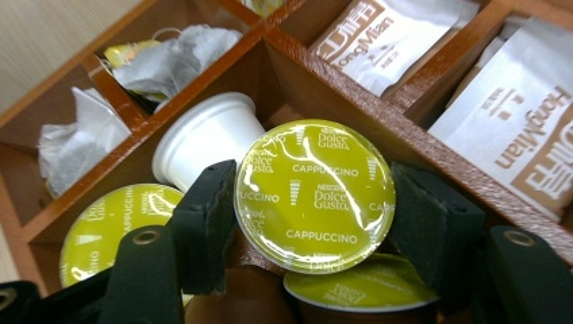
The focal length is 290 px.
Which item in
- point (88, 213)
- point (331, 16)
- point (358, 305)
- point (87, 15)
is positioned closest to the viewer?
point (358, 305)

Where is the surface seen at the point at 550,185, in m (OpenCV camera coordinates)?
(0.080, 0.007, 0.088)

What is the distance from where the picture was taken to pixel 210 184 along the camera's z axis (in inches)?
3.08

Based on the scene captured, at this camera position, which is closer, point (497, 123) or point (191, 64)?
point (497, 123)

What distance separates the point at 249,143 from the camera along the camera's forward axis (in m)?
0.110

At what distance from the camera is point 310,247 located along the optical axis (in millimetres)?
81

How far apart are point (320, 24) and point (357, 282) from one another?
4.28 inches

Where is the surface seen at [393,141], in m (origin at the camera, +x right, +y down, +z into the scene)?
(0.035, -0.007, 0.095)

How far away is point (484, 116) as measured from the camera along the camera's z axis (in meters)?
0.098

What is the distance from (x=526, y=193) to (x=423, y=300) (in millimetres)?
52

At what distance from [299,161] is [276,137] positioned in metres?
0.010

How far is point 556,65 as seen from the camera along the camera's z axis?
0.097 metres

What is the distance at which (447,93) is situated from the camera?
106 millimetres

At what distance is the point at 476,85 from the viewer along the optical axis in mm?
101

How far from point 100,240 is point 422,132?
0.393ft

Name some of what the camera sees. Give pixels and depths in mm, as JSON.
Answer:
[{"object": "white capsule", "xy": [210, 135], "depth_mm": 109}, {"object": "green-foiled cappuccino capsule", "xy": [314, 196], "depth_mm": 83}]

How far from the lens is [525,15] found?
9.8cm

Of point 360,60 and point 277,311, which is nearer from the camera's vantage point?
point 277,311
